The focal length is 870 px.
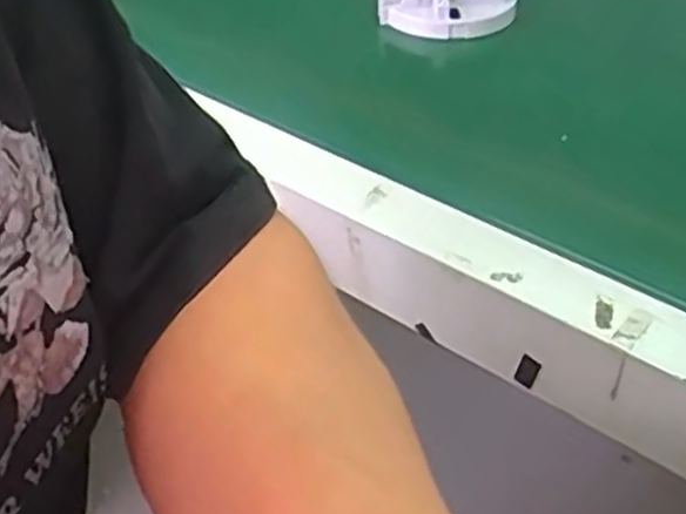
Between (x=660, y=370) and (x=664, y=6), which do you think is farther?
(x=664, y=6)

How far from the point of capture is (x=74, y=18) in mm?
234

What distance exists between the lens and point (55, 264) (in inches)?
8.42

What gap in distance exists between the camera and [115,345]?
25.1 cm

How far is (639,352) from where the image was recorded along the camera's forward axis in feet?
1.256

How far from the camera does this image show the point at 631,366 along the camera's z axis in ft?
1.264

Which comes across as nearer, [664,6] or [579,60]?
[664,6]

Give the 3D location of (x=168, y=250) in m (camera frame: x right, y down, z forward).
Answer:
(-0.051, -0.002, 0.253)

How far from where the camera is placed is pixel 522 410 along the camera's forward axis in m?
0.444

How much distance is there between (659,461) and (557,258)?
106mm

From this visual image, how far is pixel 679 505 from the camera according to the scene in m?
0.410

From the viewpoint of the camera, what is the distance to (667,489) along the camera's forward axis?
410mm

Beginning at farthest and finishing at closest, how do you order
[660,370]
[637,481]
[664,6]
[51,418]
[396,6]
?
[664,6] > [396,6] > [637,481] > [660,370] > [51,418]

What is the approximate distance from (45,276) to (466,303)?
261 millimetres

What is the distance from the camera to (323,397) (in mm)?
220

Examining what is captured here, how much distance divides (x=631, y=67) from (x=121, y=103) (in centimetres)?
80.7

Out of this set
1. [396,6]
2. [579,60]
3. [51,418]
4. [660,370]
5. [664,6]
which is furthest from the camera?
[579,60]

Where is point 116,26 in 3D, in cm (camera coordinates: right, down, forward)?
(-6.4, -6.5, 24.3)

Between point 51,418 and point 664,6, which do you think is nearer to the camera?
point 51,418

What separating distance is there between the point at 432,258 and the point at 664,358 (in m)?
0.118

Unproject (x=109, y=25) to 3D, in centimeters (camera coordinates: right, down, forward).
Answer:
(-6.5, -6.5, 24.2)

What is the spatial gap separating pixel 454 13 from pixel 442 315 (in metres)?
0.267

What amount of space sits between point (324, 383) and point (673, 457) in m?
0.241
